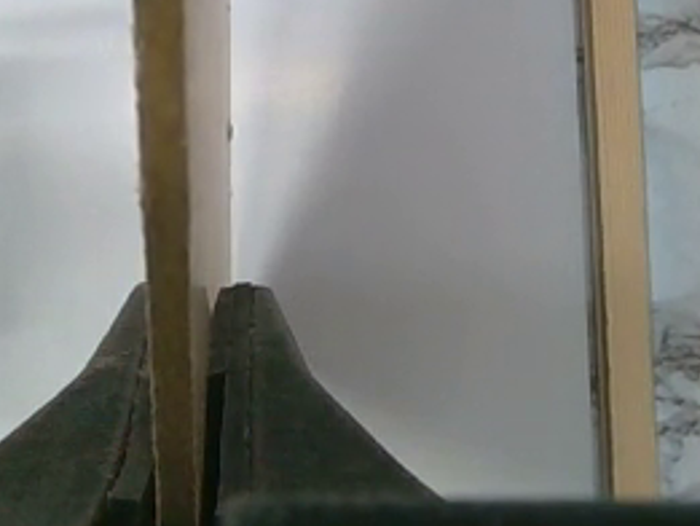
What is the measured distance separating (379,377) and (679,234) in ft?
0.42

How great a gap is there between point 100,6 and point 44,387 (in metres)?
0.18

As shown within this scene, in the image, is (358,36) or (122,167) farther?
(122,167)

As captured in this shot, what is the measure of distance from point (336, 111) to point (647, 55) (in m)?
0.12

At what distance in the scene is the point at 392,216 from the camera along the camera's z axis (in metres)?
0.43

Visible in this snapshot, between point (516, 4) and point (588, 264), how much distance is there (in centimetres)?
10.5

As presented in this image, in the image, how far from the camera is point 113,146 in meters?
0.47

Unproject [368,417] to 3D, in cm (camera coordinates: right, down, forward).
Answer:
(0.7, 6.2, 44.0)

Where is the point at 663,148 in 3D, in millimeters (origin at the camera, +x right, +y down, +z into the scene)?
(116, -43, 400)

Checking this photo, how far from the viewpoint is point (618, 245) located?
15.98 inches

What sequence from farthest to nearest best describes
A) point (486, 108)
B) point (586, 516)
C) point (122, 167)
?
point (122, 167)
point (486, 108)
point (586, 516)

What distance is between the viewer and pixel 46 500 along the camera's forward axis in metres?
0.07

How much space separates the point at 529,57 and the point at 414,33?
4.8 cm

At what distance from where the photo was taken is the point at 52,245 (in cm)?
48.3

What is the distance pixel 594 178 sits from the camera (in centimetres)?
40.8

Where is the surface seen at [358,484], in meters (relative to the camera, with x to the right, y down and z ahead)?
(0.000, 0.016, 0.081)

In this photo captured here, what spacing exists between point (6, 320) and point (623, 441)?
279 millimetres

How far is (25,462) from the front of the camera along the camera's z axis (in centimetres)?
8.3

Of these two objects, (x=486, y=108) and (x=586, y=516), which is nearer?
(x=586, y=516)

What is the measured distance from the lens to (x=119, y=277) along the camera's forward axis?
472 millimetres

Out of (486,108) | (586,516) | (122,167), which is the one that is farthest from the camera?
(122,167)

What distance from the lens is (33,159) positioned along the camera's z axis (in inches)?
19.07
